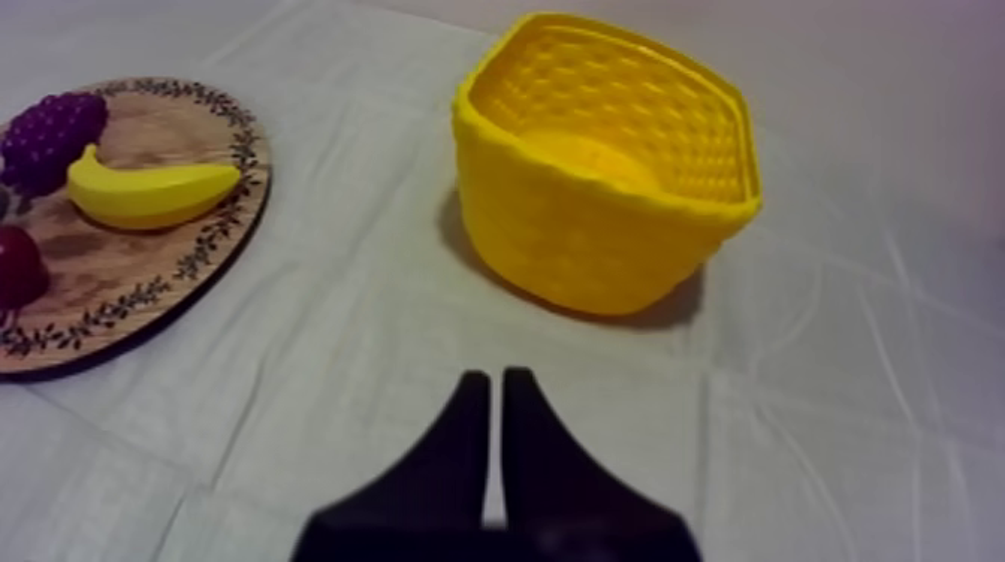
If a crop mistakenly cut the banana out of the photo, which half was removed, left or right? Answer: left
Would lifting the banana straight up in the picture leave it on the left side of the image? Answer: yes
